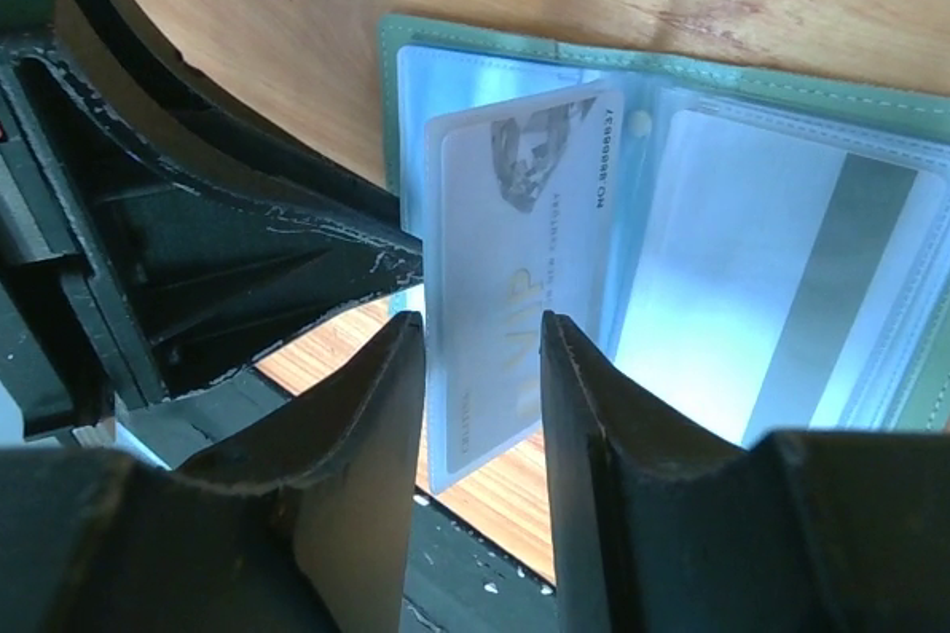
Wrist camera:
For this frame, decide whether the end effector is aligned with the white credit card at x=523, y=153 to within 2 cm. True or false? False
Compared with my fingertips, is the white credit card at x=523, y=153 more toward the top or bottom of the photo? Top
